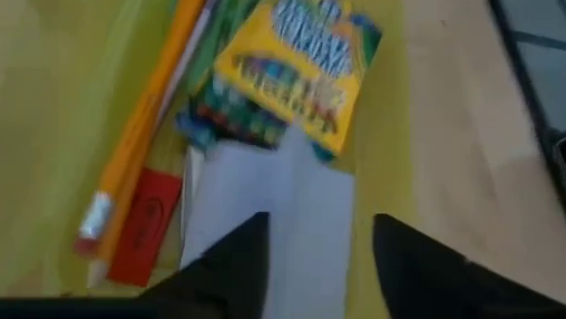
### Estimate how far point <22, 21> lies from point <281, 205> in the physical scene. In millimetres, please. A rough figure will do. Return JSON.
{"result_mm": 157}

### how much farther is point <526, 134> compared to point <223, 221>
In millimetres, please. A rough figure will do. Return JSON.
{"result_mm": 104}

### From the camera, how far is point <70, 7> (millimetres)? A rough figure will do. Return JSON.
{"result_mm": 193}

